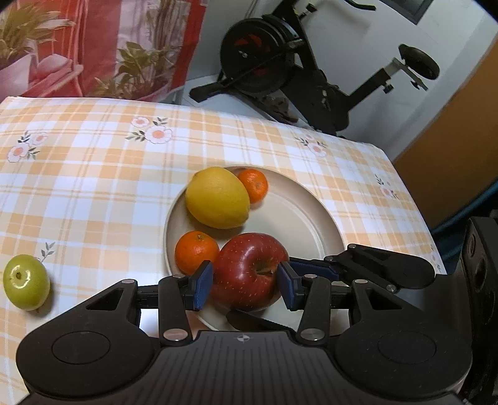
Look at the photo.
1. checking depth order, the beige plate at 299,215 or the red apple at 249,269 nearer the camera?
red apple
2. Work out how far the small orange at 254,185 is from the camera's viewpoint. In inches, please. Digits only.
9.8
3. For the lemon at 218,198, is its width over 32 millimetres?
Yes.
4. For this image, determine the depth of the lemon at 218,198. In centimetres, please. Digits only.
20.1
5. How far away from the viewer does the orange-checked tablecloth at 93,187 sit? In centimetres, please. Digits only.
21.7
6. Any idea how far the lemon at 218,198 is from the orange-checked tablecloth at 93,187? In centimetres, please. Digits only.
14.4
